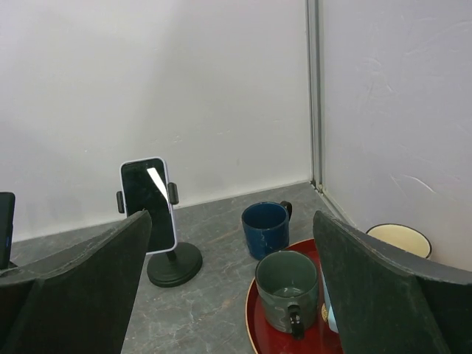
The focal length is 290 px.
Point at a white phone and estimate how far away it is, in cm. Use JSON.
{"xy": [144, 177], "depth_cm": 45.1}
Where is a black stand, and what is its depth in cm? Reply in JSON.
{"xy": [171, 268], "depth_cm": 55.9}
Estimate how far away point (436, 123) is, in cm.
37.4
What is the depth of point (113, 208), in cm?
79.0
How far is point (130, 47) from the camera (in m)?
0.63
